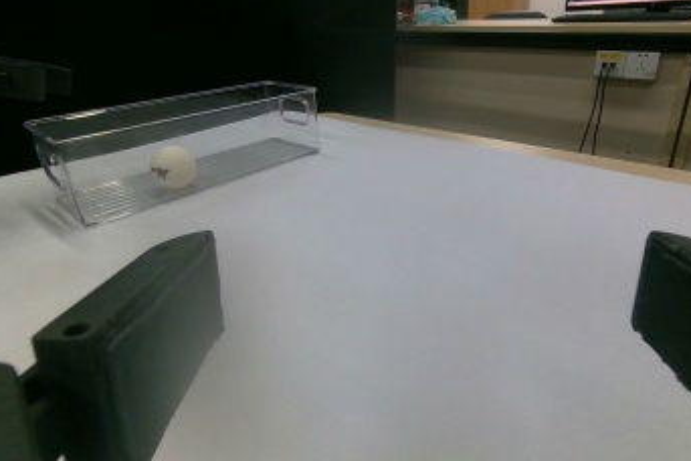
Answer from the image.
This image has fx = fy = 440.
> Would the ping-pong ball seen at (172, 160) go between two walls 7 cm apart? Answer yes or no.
Yes
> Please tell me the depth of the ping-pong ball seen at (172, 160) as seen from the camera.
38.5 cm
